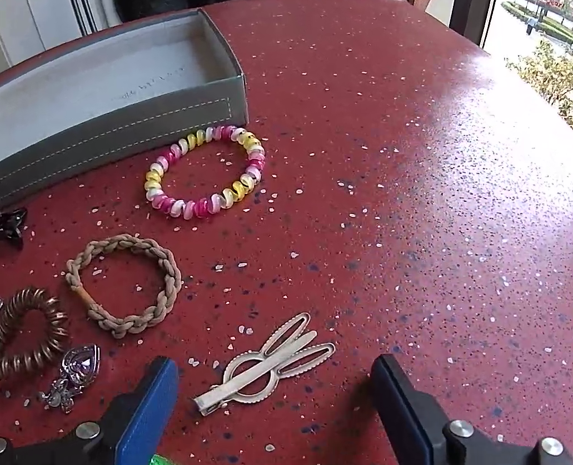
The photo places point (163,340) at a depth of 129 mm.
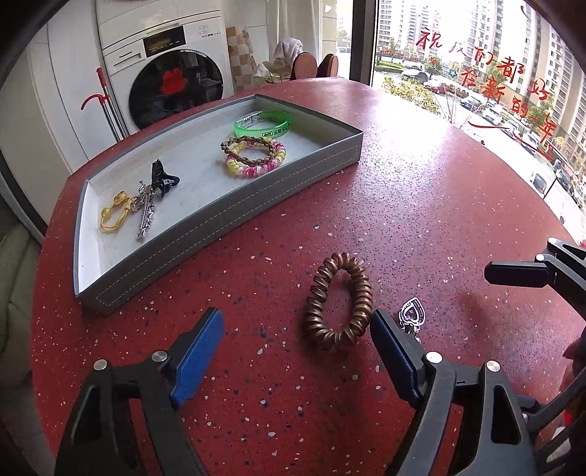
The photo places point (428,320) at a depth of 128 mm.
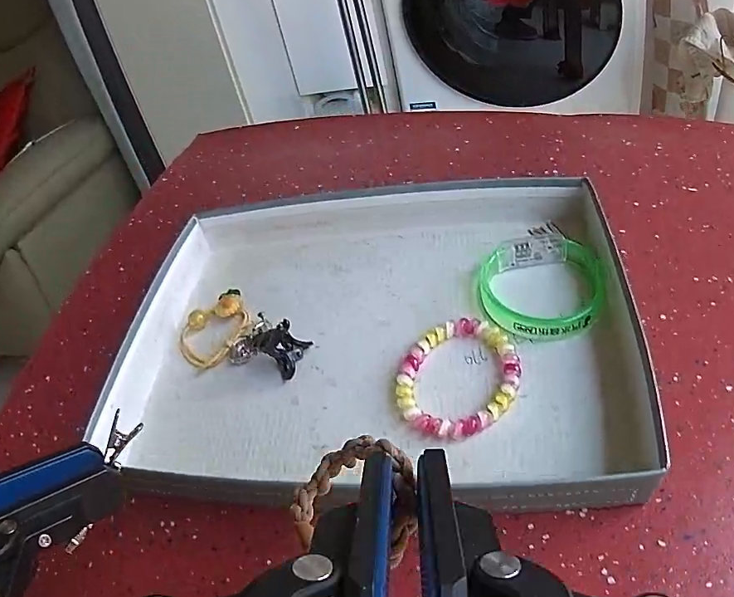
The photo places point (70,266) at a depth of 1061 mm.
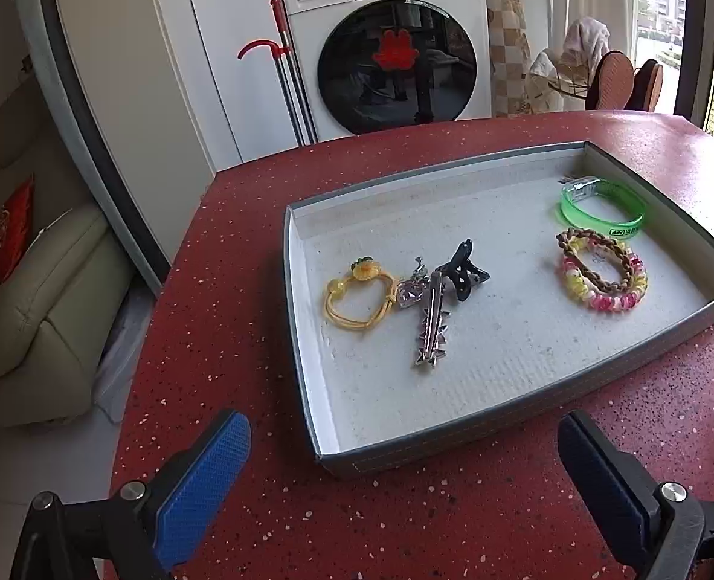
The photo places point (395,284) at a depth of 242 mm.
